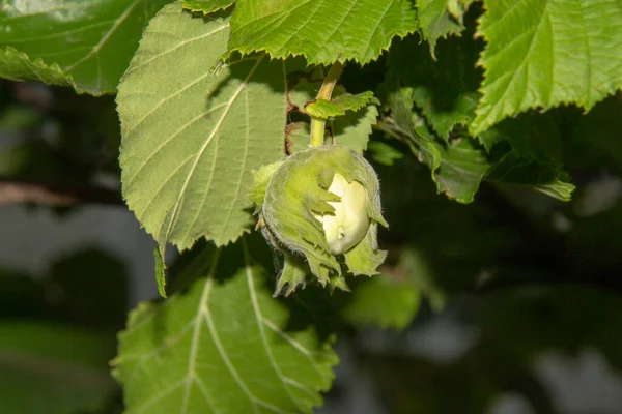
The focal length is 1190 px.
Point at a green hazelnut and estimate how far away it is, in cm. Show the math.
Location: (320, 215)
Edges: (303, 151), (341, 288)
Size in pixels = √((341 − 303)² + (288 − 151)²) = 142 px
Physical size ≈ 2.9 cm
Distance = focal length × physical size ÷ size in pixels = 1190 × 2.9 ÷ 142 = 24.3 cm
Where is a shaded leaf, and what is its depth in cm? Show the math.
Location: (532, 176)
Edges: (493, 166), (573, 188)
Size in pixels = √((573 − 493)² + (188 − 166)²) = 83 px
Physical size ≈ 1.9 cm
Distance = focal length × physical size ÷ size in pixels = 1190 × 1.9 ÷ 83 = 27.2 cm
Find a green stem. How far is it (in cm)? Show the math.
Location: (327, 96)
Edges: (312, 146), (336, 62)
Size in pixels = √((336 − 312)² + (146 − 62)²) = 87 px
Physical size ≈ 1.8 cm
Distance = focal length × physical size ÷ size in pixels = 1190 × 1.8 ÷ 87 = 24.6 cm
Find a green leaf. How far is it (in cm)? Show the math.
Location: (196, 129)
Edges: (188, 247), (198, 20)
Size in pixels = √((198 − 188)² + (247 − 20)²) = 227 px
Physical size ≈ 5.2 cm
Distance = focal length × physical size ÷ size in pixels = 1190 × 5.2 ÷ 227 = 27.3 cm
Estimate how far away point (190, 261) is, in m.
0.365
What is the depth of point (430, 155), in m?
0.279
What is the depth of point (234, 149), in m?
0.276
